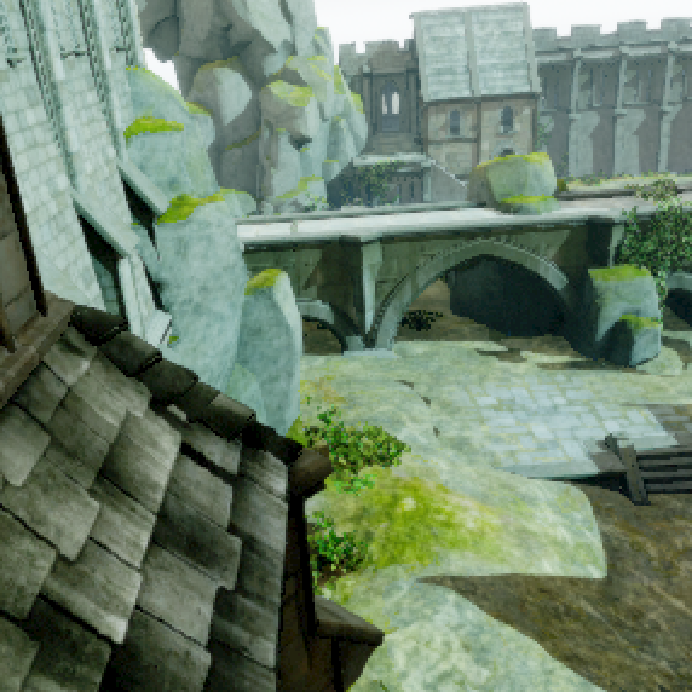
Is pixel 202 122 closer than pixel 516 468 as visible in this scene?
No

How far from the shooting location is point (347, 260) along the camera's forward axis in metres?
29.5

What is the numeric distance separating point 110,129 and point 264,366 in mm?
6831

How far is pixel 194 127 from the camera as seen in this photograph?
19.4 m

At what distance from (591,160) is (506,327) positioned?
38.6m

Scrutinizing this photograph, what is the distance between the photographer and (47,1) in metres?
12.4

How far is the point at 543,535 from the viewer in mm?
19530

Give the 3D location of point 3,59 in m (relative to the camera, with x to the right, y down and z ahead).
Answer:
(-4.85, -4.02, 11.13)

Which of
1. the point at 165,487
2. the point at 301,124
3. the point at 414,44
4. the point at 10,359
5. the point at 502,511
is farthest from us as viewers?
the point at 414,44

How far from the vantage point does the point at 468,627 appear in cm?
1576

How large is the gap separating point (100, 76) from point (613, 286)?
2019cm

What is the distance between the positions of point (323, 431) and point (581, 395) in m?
9.40

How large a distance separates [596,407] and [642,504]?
15.3 feet

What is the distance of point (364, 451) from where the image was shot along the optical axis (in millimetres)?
22260

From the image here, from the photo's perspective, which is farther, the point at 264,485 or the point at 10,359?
the point at 264,485

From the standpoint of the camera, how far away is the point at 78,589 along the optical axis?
2.99 m

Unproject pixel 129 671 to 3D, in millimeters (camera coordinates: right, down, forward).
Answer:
(-828, 1247, 2882)

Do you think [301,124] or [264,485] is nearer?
[264,485]

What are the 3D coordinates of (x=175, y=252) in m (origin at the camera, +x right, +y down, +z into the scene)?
(-3.70, -1.97, 16.85)

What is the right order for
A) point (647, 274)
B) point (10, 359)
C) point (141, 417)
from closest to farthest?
point (10, 359) → point (141, 417) → point (647, 274)

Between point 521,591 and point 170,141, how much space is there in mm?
12764

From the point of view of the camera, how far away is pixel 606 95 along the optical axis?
63.6 m

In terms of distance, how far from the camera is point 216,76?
5742cm
